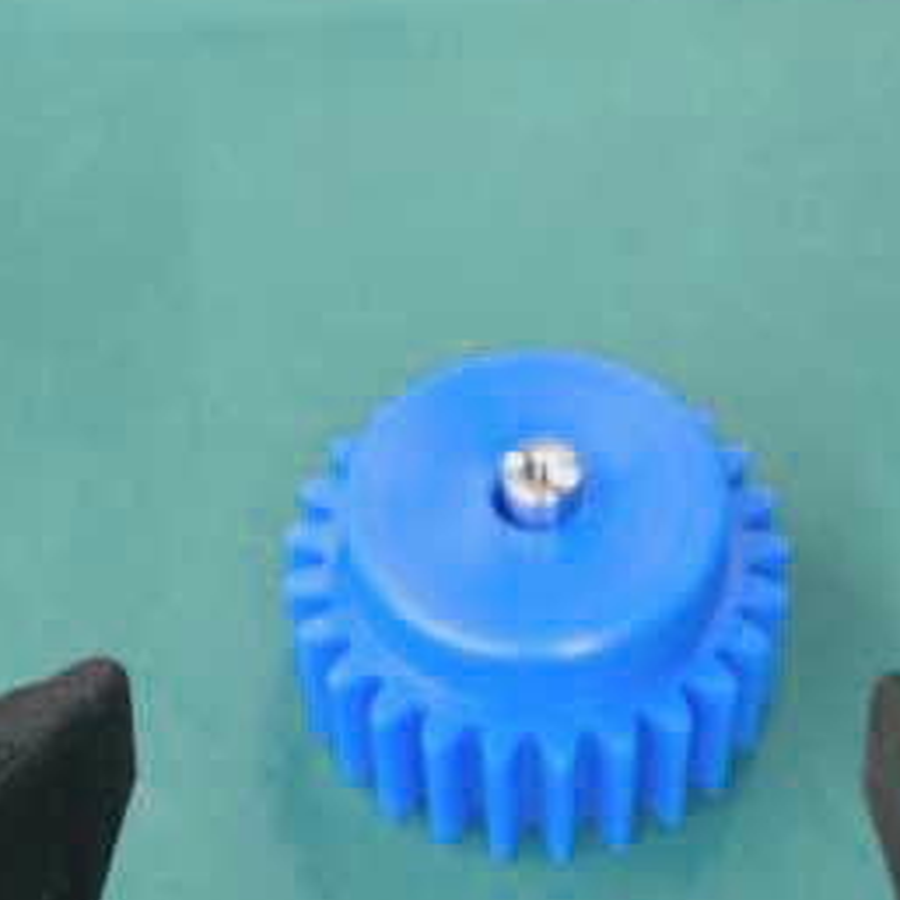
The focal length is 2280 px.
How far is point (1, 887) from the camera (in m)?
0.132
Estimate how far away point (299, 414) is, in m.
0.410
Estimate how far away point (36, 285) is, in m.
0.428
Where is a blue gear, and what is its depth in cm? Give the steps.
Pixel: (569, 674)
Endpoints: (288, 605), (786, 605)
Span in pixels = 786 - 288 = 498 px
Physical span ≈ 7.7 cm
Distance = focal length · physical span / span in pixels = 2280 · 7.7 / 498 = 35.3 cm
